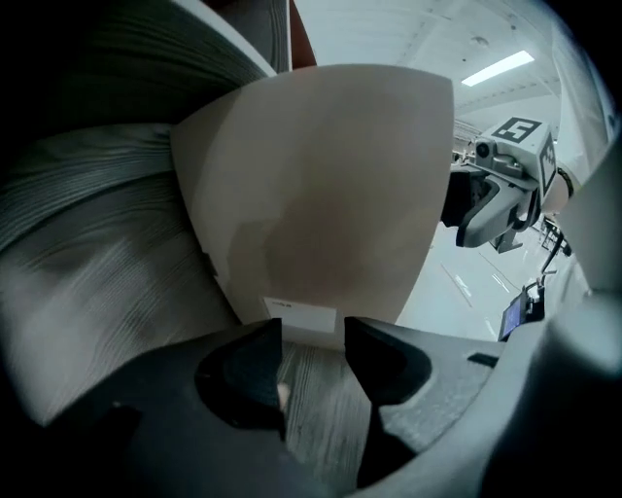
the spot at (387, 147) distance from the spot at (237, 298) (centimeters): 22
more remote of the spot at (237, 298) and the spot at (387, 147): spot at (237, 298)
the spot at (328, 162) distance from viewpoint (centimeters): 8
range to the spot at (198, 143) (centimeters): 8
